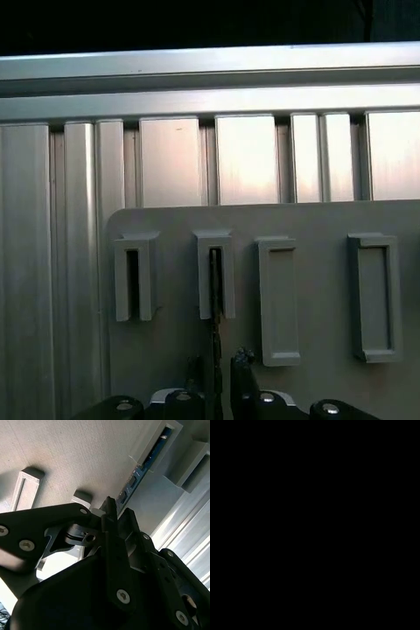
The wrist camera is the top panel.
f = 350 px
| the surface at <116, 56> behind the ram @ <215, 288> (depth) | 1.0 inches |
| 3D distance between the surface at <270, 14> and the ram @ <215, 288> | 43.1 inches |
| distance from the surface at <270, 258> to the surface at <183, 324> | 2.1 inches |
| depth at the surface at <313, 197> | 7.2 inches |
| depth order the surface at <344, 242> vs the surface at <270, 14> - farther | The surface at <270, 14> |
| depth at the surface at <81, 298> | 6.8 inches |
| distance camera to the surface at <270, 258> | 6.5 inches |
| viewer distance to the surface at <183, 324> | 6.7 inches |
